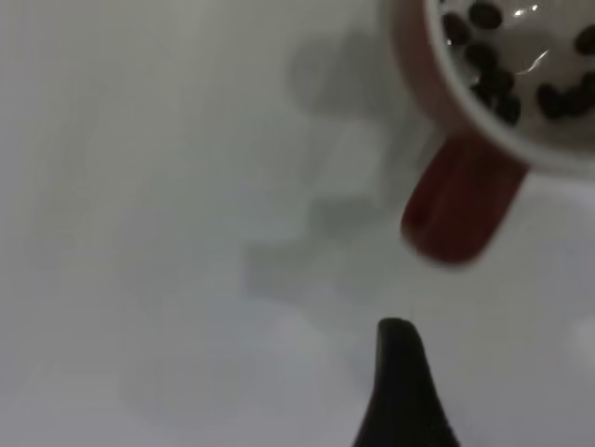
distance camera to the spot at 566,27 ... 0.189 metres.
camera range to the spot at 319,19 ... 0.199 metres.
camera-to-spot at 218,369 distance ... 0.239 metres.
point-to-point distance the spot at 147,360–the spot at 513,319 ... 0.149 metres.
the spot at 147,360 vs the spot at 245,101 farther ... The spot at 147,360.
